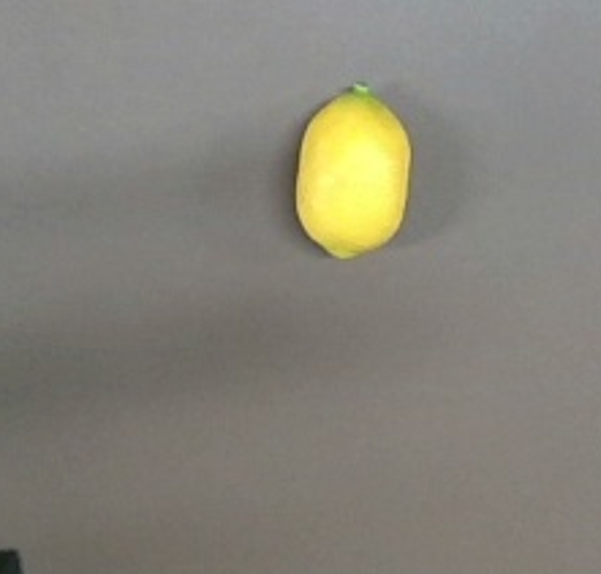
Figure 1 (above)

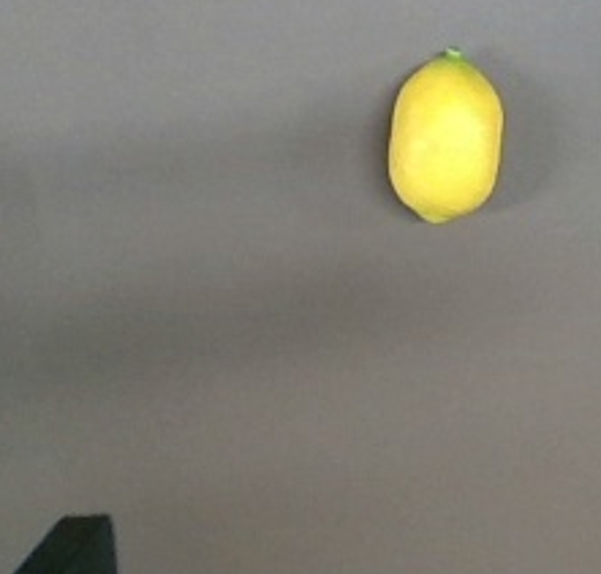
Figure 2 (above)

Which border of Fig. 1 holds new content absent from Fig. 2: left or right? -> Right
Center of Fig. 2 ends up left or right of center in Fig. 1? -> Left
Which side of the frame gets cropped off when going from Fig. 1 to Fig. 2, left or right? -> Right
